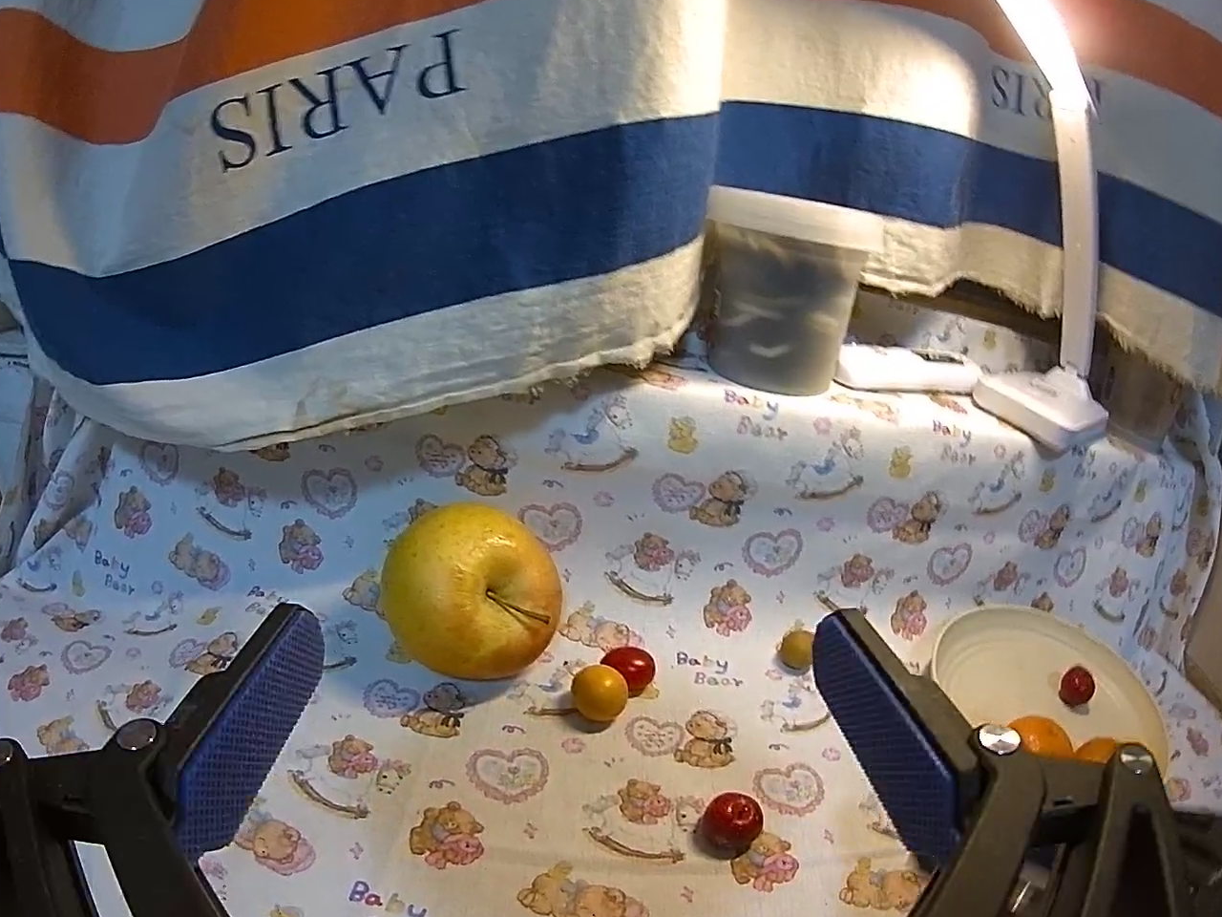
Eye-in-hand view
Operator: Reading the image from its right edge, does the white desk lamp come later than the apple?
Robot: no
Operator: Is this statement true or false: the apple is not to the right of the white desk lamp?
Robot: true
